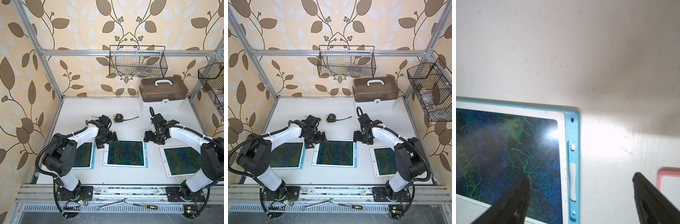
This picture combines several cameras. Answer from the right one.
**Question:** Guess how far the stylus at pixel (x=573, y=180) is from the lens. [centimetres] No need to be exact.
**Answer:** 16 cm

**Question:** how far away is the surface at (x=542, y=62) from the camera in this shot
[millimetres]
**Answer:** 127 mm

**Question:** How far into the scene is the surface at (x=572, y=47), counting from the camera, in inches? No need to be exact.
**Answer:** 4 in

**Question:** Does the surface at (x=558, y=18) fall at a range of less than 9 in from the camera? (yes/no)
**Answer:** Yes

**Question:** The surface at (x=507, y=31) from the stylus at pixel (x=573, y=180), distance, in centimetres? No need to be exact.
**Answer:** 17 cm

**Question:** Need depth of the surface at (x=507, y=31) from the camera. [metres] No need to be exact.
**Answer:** 0.13 m

